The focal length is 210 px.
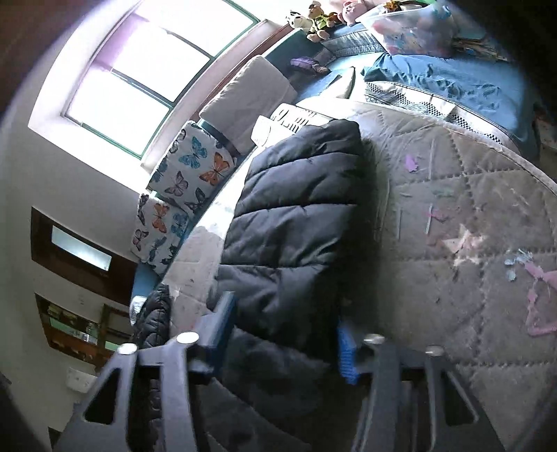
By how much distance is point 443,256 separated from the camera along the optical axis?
91 mm

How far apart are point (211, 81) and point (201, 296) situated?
2.322m

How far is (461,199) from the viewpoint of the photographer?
0.090 metres

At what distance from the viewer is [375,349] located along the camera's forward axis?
6.6 centimetres

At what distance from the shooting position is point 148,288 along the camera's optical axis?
5.185 feet

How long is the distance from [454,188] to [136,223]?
6.793ft

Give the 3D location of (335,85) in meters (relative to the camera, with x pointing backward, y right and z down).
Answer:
(-0.925, 0.310, -0.862)

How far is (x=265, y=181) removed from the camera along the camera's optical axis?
15.9 cm

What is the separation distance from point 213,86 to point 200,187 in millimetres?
1226

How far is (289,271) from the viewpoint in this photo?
0.118 meters

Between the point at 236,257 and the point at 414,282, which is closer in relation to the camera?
the point at 414,282

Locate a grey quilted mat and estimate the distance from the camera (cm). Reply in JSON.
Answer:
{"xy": [463, 208], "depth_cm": 8.8}

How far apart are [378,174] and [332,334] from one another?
0.384ft

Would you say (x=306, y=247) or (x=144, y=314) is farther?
(x=144, y=314)

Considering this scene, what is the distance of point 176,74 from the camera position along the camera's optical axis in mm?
1671

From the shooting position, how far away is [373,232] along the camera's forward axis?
5.15 inches

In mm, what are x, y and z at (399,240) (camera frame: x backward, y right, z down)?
(-116, 72, -1)
